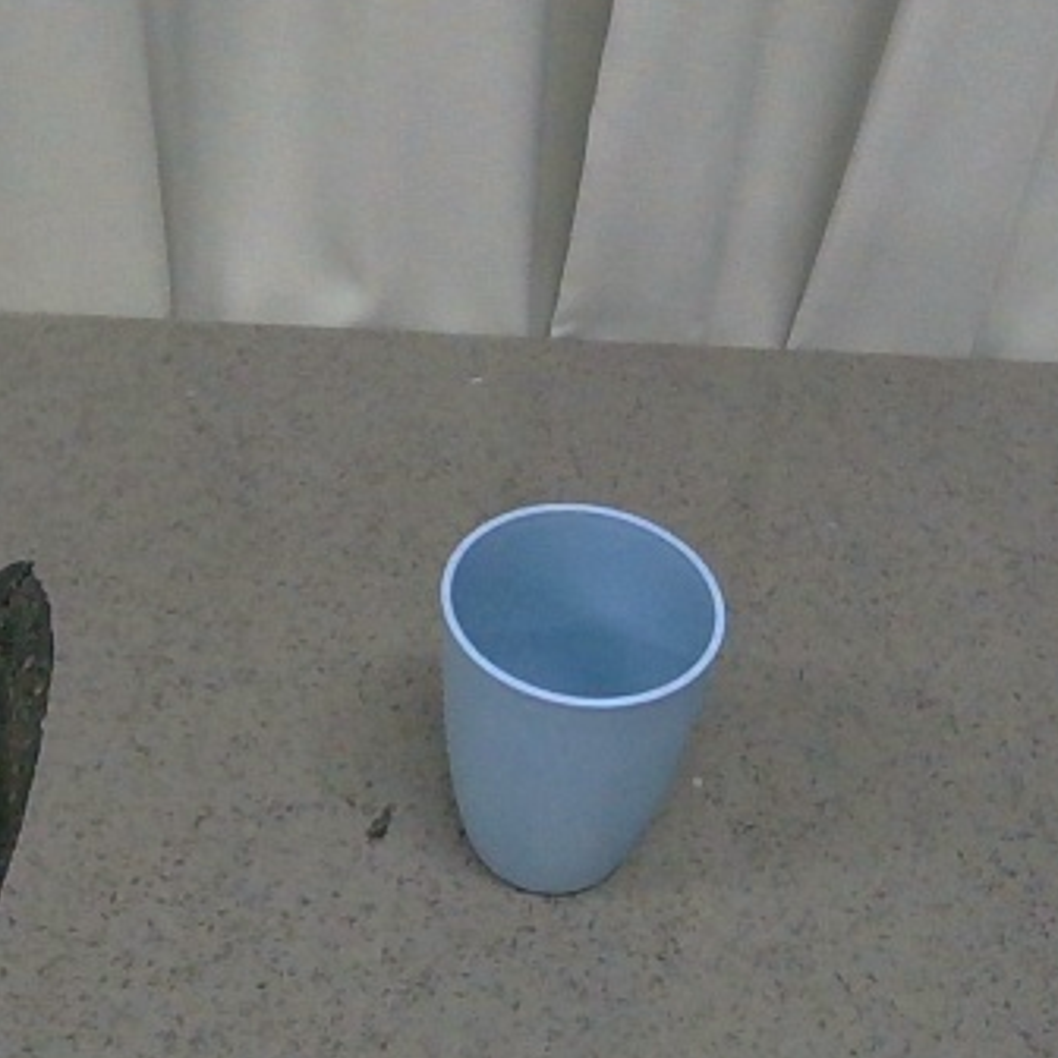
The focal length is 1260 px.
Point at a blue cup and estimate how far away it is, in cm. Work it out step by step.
Pixel: (580, 612)
Edges: (584, 505), (584, 886)
Span in the image = 886 - 505 = 381 px
True span ≈ 11.5 cm
Depth = focal length · true span / span in the image = 1260 · 11.5 / 381 = 38.0 cm
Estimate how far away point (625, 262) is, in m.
0.640
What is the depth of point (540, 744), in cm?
33.1
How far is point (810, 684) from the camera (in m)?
0.470
